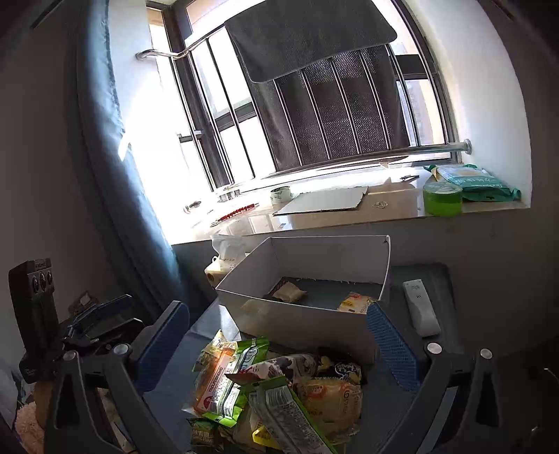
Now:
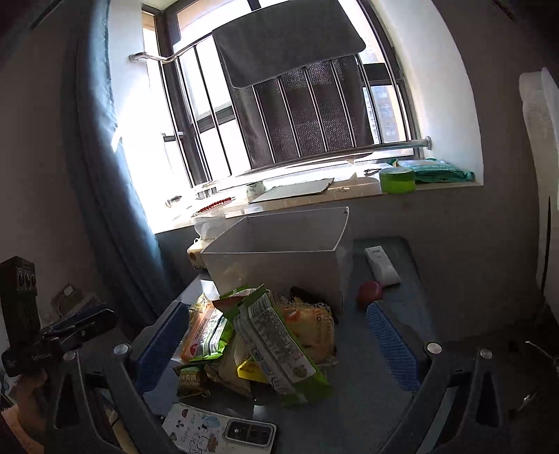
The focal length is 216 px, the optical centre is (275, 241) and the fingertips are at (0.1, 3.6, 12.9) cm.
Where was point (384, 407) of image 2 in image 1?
out of view
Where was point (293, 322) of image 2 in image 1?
[317, 400]
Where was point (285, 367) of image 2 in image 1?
[302, 450]
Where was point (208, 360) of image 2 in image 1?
[221, 424]
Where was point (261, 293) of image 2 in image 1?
[281, 384]
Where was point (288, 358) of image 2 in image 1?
[307, 446]
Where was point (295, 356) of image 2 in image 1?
[314, 446]
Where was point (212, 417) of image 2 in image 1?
out of view
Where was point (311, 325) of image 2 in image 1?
[337, 402]
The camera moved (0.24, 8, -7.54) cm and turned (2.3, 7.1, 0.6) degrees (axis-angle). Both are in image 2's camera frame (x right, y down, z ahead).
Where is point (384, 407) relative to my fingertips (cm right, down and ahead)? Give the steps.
In image 1: out of view, so can't triangulate
Depth: about 17.3 cm
Right of the camera: about 12.9 cm
Down from the camera: about 19.7 cm
From the fingertips = (right, down, depth) - fingertips = (12.9, 19.7, 17.3) - (0.1, 3.6, 12.9) = (12.8, 16.1, 4.4) cm
If I closed now, would that point be between the fingertips? no
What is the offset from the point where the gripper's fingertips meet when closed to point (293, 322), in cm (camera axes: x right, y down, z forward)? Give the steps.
In image 1: (317, 400)
Lens distortion: too large to triangulate
Depth: about 26.1 cm
Right of the camera: about 2.3 cm
Down from the camera: about 10.3 cm
From the fingertips = (right, down, depth) - fingertips = (2.3, 10.3, 26.1) - (0.1, 3.6, 12.9) = (2.2, 6.7, 13.2) cm
If I closed now, would that point be between the fingertips? no
